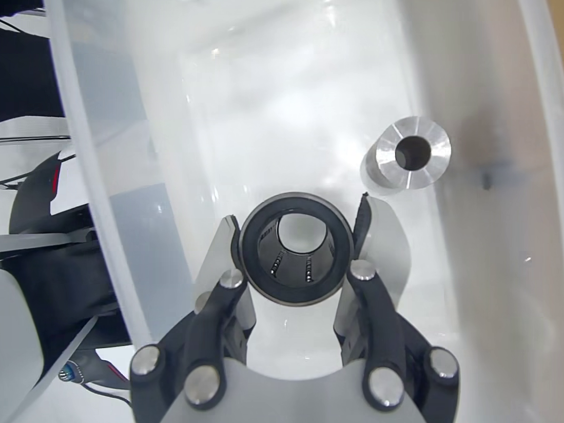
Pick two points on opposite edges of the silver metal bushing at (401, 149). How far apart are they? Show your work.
Real size ≈ 3.8 cm
Endpoints: (382, 133), (437, 179)
Apparent size = √((437 - 382)² + (179 - 133)²) = 72 px
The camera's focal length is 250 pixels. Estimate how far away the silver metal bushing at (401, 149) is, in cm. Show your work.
Distance = focal length · real size / apparent size = 250 · 3.8 / 72 = 13.2 cm
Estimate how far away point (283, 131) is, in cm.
18.7
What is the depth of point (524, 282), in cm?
10.7
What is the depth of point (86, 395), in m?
0.941
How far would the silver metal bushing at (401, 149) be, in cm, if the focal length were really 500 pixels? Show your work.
Distance = focal length · real size / apparent size = 500 · 3.8 / 72 = 26.4 cm
